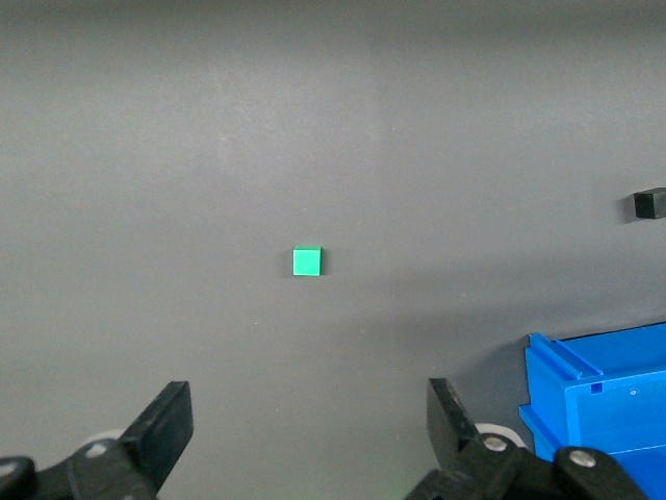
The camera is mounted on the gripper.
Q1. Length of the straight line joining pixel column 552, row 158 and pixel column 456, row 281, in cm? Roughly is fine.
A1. roughly 21 cm

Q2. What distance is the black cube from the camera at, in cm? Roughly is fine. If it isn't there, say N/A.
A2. roughly 55 cm

